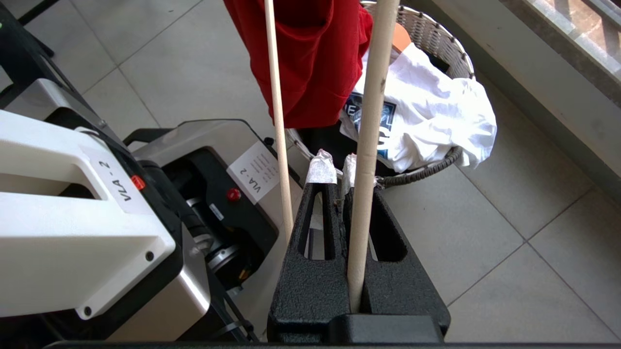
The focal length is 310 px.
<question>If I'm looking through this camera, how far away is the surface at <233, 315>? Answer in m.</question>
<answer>The surface at <233, 315> sits about 0.355 m away.</answer>
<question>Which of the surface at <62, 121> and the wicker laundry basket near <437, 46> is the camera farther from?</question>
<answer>The wicker laundry basket near <437, 46> lies farther out.</answer>
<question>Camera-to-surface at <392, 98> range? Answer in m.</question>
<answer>Around 0.562 m.</answer>
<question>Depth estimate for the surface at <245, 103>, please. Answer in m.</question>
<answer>Close to 0.994 m.</answer>
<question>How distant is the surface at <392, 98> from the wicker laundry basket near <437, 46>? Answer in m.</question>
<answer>That's roughly 0.160 m.</answer>
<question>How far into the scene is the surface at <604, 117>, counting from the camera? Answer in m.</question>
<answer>That's 0.672 m.</answer>
